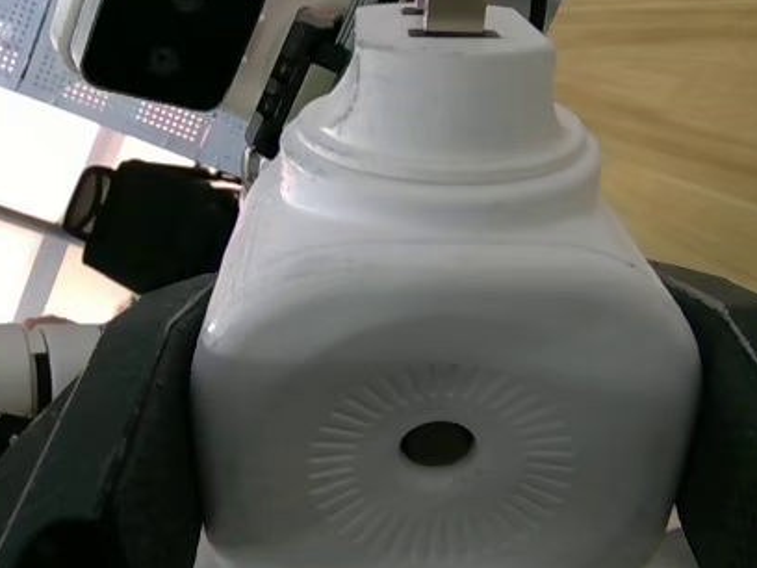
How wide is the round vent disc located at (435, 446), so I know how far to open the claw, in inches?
1.2 inches

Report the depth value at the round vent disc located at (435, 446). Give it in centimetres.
I'd say 8.1 centimetres.

